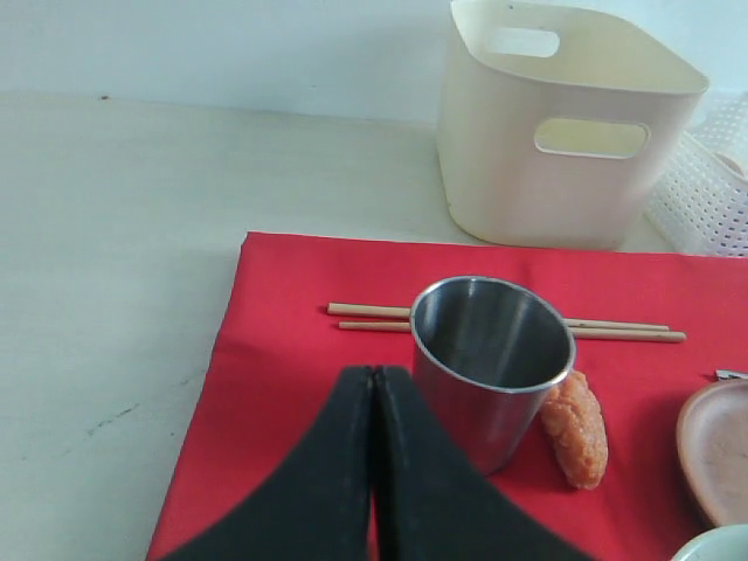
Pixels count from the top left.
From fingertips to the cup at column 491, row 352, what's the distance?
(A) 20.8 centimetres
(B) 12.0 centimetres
(A) 20.8 centimetres
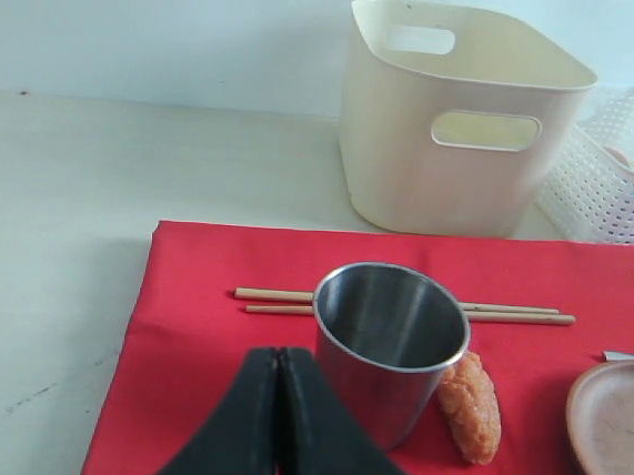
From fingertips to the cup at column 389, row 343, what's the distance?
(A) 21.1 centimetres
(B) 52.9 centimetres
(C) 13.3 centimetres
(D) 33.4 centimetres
(A) 21.1 centimetres
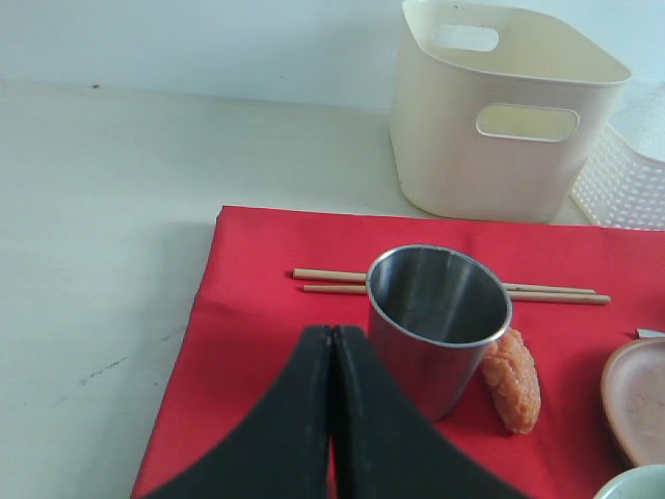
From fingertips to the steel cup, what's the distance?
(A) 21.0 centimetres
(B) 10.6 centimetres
(A) 21.0 centimetres
